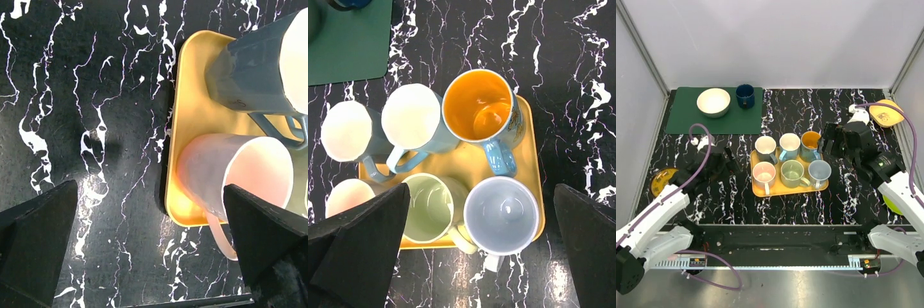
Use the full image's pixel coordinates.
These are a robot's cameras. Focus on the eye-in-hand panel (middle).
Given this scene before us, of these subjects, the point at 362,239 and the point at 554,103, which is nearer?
the point at 362,239

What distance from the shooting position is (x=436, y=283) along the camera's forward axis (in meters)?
0.394

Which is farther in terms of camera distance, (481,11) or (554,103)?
(481,11)

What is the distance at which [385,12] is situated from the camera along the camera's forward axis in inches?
19.68

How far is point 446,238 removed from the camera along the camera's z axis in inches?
15.46

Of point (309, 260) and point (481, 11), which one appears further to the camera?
point (481, 11)

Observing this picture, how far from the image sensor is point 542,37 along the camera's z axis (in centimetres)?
38.5

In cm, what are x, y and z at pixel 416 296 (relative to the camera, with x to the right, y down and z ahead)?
(-7.3, 22.7, 40.3)

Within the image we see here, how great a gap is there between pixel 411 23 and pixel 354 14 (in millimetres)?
139

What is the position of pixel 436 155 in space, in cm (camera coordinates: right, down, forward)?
(-4.2, 0.3, 41.9)

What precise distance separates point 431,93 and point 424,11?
0.254 metres

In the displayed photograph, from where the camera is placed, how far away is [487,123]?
0.387m

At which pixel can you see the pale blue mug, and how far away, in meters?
(502,215), 0.342 meters

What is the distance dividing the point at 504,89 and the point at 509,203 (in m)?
0.155

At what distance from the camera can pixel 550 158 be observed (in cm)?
35.7

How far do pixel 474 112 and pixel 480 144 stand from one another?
0.342 feet

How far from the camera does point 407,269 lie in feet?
1.359

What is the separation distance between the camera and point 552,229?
343 millimetres
